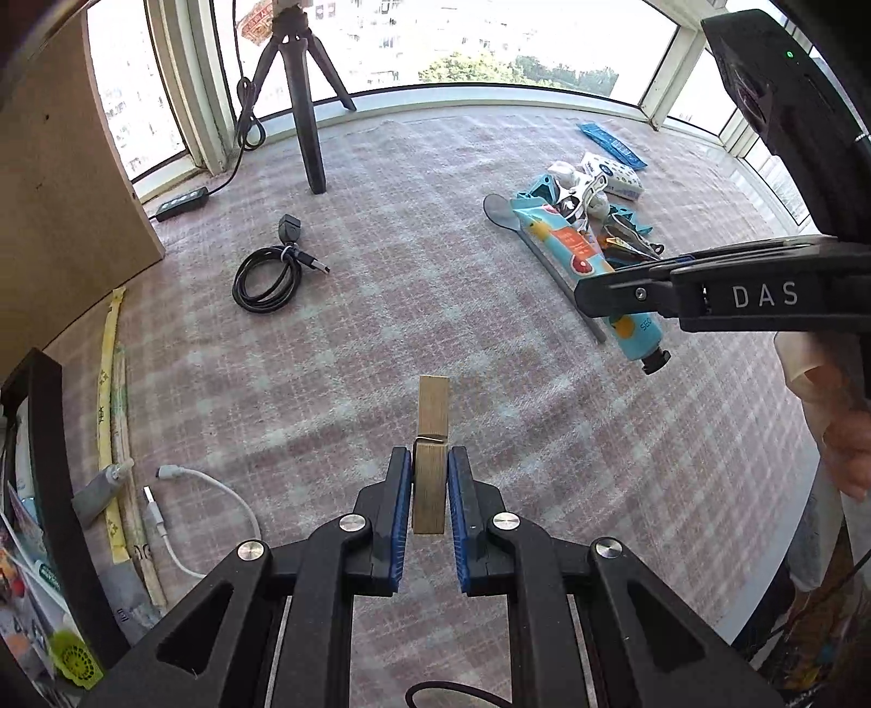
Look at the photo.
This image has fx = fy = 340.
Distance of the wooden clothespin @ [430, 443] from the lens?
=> 11.8 centimetres
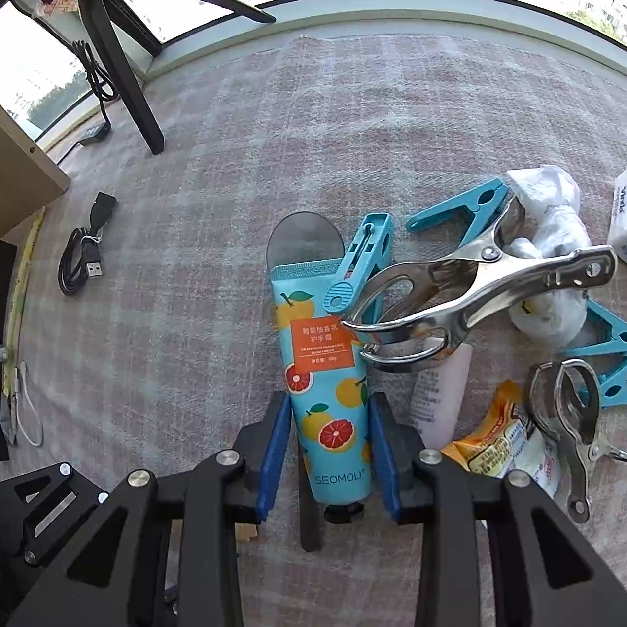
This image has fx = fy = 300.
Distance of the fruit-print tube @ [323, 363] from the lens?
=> 11.4 centimetres
